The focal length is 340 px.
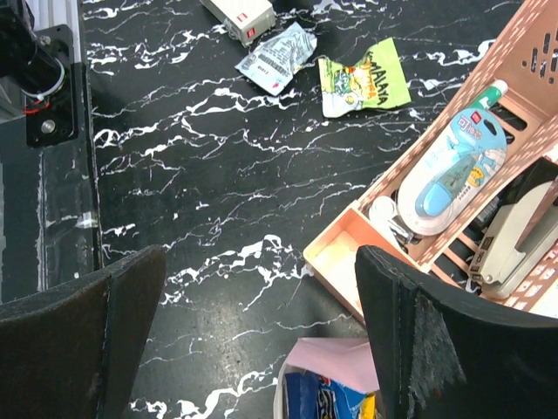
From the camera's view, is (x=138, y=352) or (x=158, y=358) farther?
(x=158, y=358)

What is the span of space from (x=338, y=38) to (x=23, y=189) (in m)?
0.467

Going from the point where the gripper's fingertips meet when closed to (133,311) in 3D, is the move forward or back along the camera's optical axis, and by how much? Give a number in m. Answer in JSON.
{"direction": "back", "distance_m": 0.036}

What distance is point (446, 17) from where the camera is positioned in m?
0.455

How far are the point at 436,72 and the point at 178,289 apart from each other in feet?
1.365

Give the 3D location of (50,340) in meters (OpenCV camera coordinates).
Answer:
(-0.048, 0.026, 0.070)

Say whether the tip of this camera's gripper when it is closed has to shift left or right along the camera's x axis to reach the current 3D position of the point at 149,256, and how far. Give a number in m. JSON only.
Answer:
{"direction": "left", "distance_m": 0.041}

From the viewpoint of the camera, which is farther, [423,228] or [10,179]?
[10,179]

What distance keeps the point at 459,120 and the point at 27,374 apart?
1.372ft

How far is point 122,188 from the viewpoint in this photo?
0.434m

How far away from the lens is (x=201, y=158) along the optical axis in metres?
0.434

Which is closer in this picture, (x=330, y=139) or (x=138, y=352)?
(x=138, y=352)

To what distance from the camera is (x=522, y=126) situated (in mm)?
402

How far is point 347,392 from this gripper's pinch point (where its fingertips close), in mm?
166

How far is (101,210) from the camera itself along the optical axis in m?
0.428

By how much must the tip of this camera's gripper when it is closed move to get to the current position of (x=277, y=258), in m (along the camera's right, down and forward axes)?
(0.006, 0.035, 0.240)

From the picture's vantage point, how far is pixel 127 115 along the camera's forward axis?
18.25 inches

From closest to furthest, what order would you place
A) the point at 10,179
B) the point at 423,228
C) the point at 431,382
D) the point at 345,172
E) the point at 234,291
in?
the point at 431,382 → the point at 423,228 → the point at 234,291 → the point at 345,172 → the point at 10,179

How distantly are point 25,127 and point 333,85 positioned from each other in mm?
428

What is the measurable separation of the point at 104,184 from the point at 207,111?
0.164 m

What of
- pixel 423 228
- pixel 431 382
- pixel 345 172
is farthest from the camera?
pixel 345 172

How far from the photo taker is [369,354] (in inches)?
10.52

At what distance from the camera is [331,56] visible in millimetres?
456

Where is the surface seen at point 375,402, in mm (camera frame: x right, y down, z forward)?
(82, 163, 293)

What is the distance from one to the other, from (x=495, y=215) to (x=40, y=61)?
1.879 ft

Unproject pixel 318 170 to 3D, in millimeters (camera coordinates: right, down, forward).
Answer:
(47, -51, 414)

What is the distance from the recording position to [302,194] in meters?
0.408
